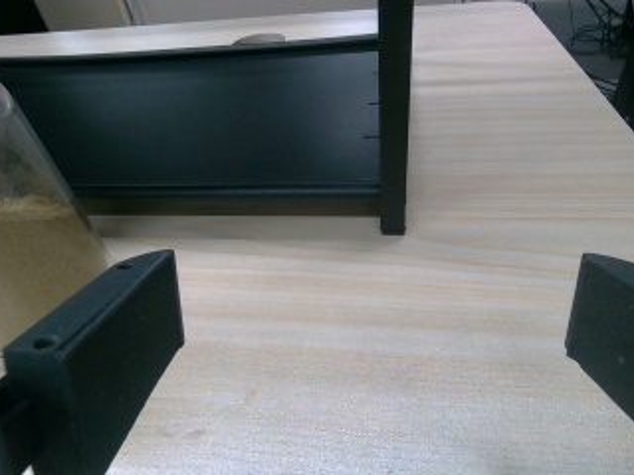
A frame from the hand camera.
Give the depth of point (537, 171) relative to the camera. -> 5.6 in
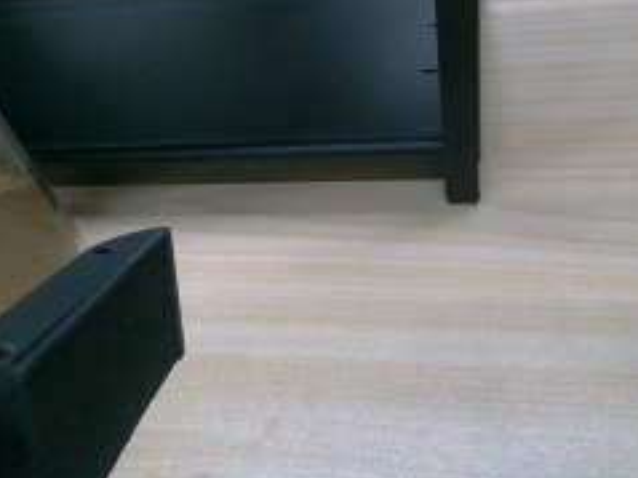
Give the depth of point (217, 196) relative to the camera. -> 5.5 in
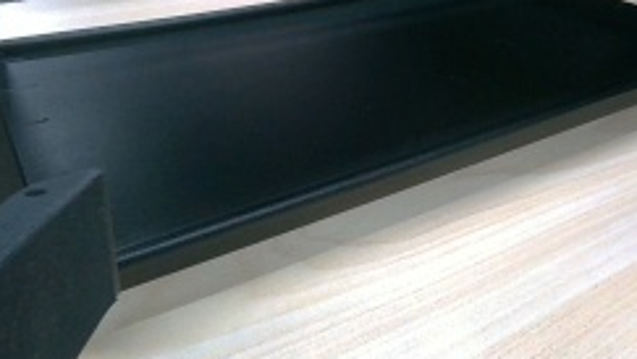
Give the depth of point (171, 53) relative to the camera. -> 10.7 in
